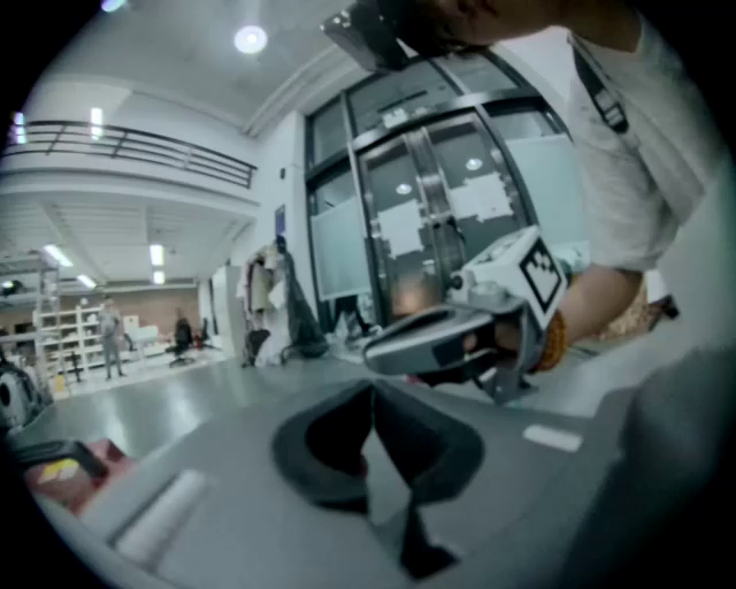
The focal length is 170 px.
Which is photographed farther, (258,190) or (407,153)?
(258,190)

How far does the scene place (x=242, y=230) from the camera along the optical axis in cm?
287.8

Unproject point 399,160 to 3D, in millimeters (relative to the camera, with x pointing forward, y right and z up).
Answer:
(1715, 358, 1583)

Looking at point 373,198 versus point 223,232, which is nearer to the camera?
point 373,198

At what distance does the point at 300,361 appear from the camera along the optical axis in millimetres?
1641

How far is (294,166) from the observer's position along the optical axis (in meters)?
2.21

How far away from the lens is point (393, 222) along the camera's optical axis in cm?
179.3

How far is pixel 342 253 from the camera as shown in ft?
7.32

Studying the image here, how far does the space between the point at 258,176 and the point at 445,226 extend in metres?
3.42

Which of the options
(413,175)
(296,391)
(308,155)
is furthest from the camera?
(308,155)

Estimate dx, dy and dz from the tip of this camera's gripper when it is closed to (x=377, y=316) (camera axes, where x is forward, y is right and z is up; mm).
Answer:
(1725, 85, -180)

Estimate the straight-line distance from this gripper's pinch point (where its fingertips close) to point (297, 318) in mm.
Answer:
1836

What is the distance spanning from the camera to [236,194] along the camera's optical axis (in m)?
2.27

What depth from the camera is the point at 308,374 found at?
4.175 feet

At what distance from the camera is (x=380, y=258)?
1.89 m

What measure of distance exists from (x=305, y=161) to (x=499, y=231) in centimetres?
299.4

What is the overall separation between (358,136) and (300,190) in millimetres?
1145

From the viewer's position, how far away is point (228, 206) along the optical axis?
219.7cm

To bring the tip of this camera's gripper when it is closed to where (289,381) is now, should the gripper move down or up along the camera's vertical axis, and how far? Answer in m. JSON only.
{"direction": "down", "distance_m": 0.603}

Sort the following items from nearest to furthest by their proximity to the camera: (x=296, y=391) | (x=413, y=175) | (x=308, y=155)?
(x=296, y=391) < (x=413, y=175) < (x=308, y=155)

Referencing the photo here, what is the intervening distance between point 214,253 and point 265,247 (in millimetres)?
2960

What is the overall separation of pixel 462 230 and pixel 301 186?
2344 mm

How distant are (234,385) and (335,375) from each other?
0.85 metres

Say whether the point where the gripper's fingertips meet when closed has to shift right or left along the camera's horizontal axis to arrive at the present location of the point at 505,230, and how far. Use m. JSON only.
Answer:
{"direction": "right", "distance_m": 1.265}

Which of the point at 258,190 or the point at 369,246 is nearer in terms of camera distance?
the point at 369,246

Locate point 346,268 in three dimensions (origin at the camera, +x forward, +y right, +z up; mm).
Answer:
(2224, -291, 347)

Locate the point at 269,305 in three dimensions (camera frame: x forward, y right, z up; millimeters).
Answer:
(1964, -1226, -126)
